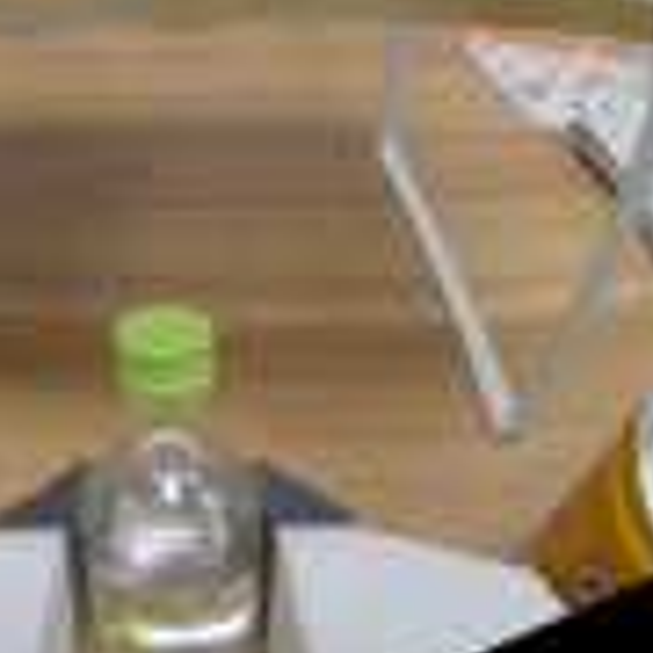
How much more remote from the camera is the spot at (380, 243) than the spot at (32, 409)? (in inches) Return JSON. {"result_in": 3.6}
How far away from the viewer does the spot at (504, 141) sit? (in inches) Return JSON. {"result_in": 15.1}
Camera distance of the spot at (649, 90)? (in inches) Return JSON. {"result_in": 18.9}
